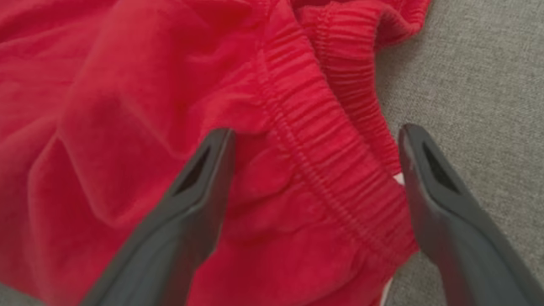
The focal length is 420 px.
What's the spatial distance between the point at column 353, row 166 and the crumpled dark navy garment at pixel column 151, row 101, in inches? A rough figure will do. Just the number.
Not in this picture.
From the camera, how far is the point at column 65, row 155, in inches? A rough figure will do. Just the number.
6
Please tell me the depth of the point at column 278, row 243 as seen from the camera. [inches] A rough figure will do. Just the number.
5
